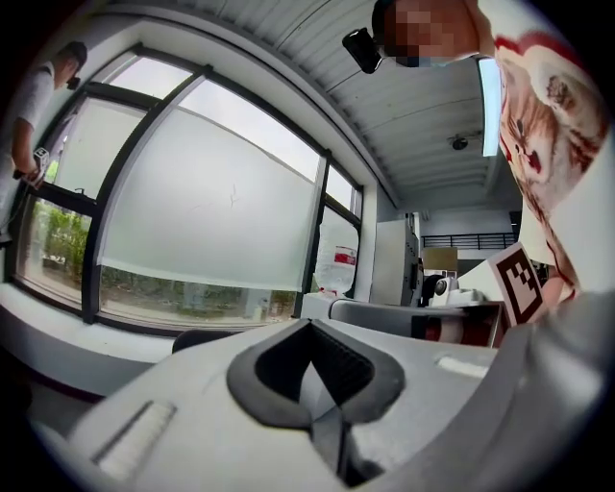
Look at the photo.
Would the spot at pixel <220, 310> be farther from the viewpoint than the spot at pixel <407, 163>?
no
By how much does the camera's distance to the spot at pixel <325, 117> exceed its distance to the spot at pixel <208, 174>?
15.7 inches
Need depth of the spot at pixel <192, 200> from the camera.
32.0 inches
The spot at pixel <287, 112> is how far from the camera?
48.3 inches
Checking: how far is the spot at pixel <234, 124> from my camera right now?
38.2 inches
